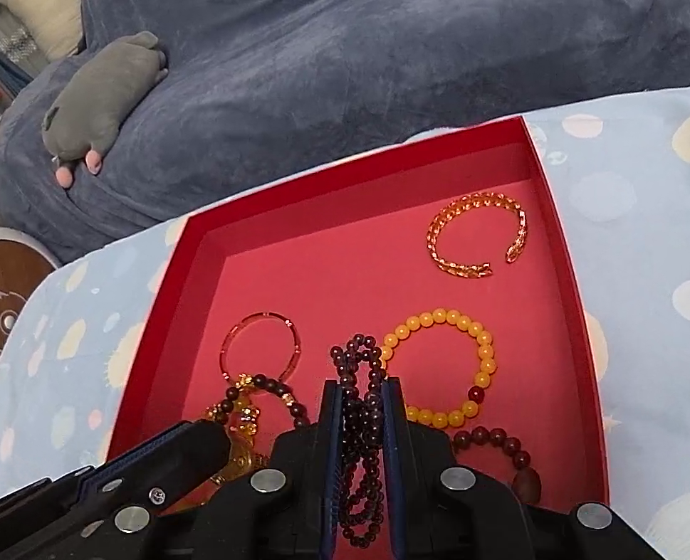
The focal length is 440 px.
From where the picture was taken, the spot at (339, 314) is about 0.260 m away.
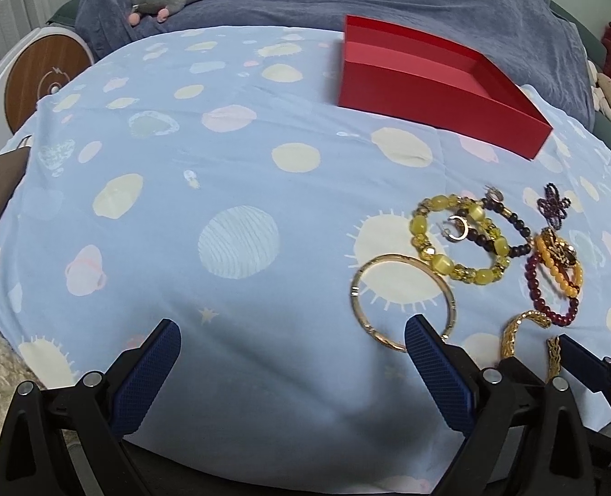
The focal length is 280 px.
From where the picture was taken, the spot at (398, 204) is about 0.180 m away.
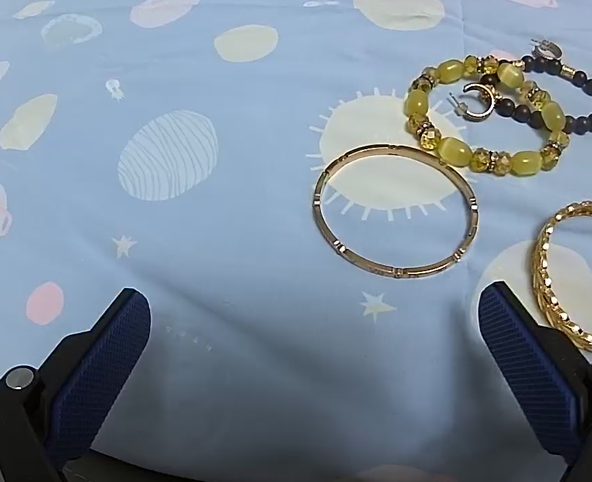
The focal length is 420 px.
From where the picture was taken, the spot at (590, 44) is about 0.181 m away.
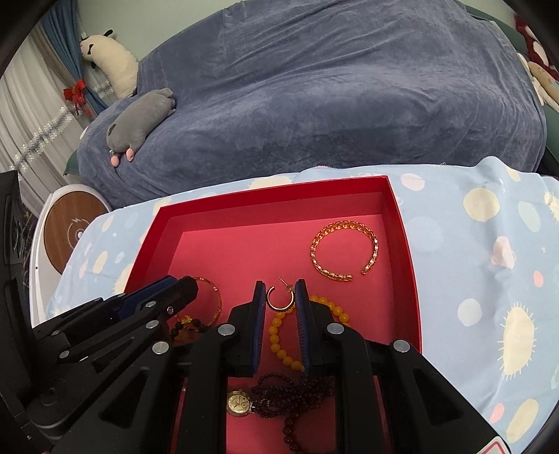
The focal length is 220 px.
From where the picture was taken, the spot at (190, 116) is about 0.759 m away.
